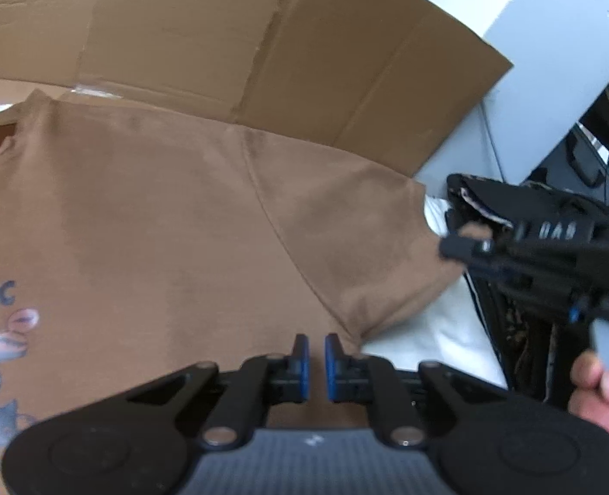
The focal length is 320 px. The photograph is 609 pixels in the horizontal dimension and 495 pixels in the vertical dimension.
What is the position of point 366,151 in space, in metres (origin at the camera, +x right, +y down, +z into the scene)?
(0.070, -0.110, 0.347)

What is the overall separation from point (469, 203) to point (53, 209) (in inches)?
14.24

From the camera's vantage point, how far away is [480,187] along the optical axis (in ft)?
1.002

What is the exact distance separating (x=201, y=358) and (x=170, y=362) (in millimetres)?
15

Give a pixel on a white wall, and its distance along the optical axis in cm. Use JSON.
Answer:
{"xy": [546, 61], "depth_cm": 25.3}

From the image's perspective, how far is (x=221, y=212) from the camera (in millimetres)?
194

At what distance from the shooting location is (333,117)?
0.313 meters

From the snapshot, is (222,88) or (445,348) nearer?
(445,348)

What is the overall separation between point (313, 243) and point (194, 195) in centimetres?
8.6

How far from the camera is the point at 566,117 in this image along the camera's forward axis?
307 millimetres

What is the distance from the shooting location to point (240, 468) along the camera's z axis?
47mm

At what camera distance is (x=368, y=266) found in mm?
228

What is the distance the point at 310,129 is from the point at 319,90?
47 millimetres

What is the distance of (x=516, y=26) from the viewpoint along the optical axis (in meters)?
0.233

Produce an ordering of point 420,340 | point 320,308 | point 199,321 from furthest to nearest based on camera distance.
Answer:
point 420,340 > point 320,308 > point 199,321

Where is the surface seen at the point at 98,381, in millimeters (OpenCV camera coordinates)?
(-87, 55, 105)

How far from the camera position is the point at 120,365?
0.372 ft

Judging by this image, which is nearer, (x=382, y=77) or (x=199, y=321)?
(x=199, y=321)
